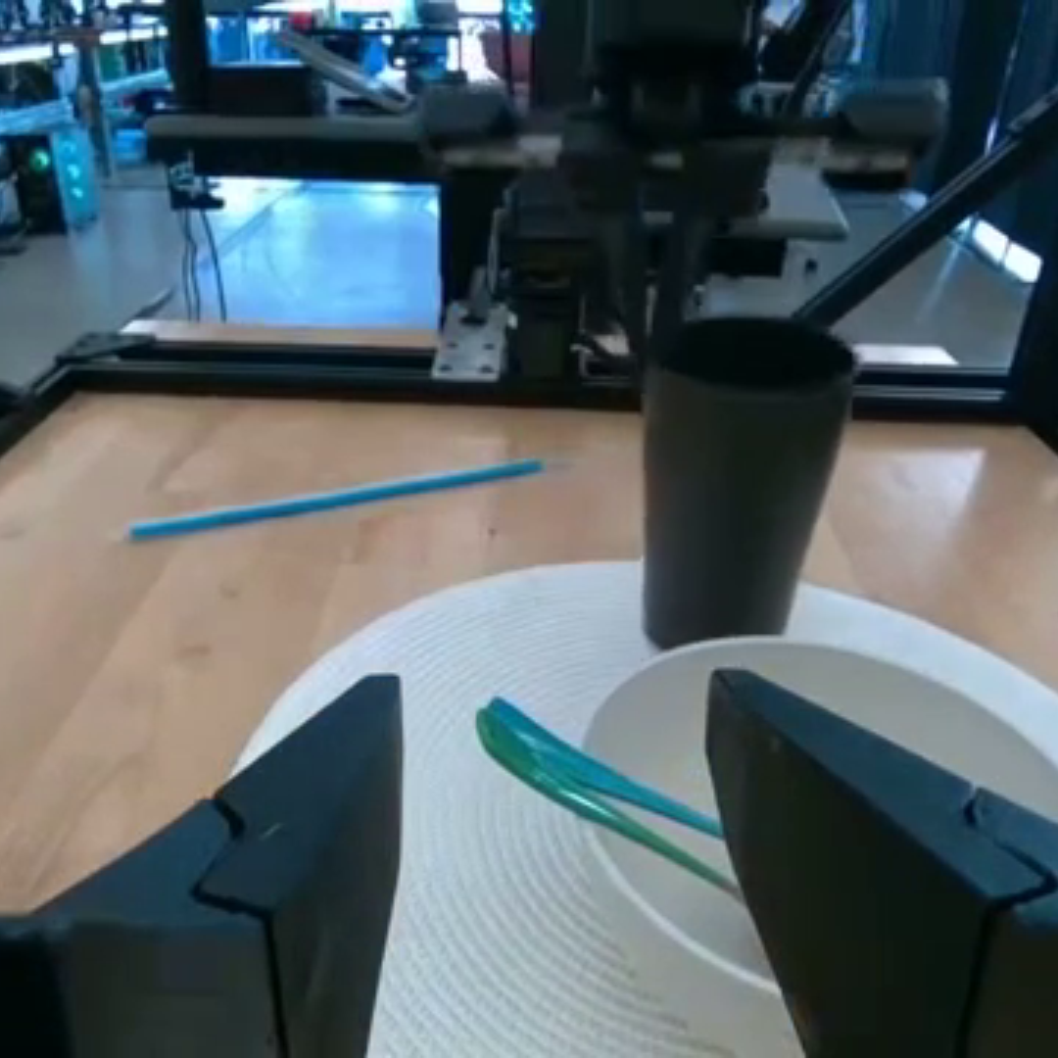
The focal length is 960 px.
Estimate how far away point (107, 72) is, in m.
5.070
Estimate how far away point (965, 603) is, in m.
0.491
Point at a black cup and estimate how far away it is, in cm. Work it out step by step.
Location: (724, 571)
Edge pixels: (648, 483), (827, 483)
Size in pixels = 827 - 648 = 179 px
Real size ≈ 6.8 cm
Depth = focal length × real size / size in pixels = 960 × 6.8 / 179 = 36.5 cm
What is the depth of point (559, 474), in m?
0.617
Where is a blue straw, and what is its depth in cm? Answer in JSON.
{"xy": [233, 515], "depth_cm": 56.2}
